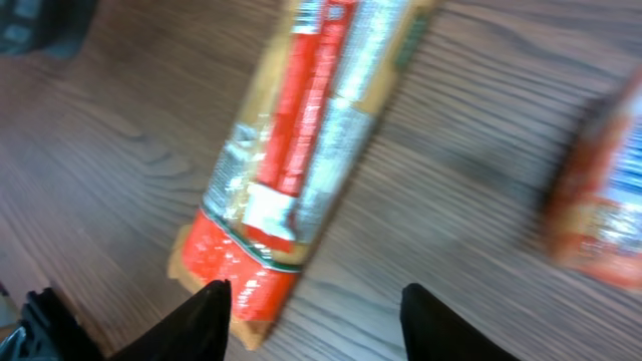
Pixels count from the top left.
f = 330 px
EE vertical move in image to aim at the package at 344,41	up
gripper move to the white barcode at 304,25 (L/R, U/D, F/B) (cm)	1 left, 7 up and 12 forward
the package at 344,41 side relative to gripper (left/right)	right
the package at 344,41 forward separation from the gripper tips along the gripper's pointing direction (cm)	11
